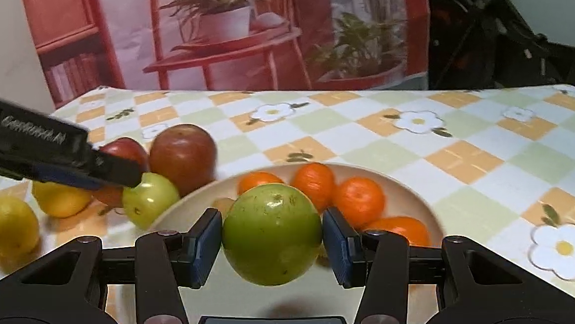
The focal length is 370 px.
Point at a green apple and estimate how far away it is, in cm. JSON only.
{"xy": [272, 234], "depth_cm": 12.5}
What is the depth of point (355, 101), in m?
0.459
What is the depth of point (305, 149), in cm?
36.5
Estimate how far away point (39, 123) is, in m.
0.154
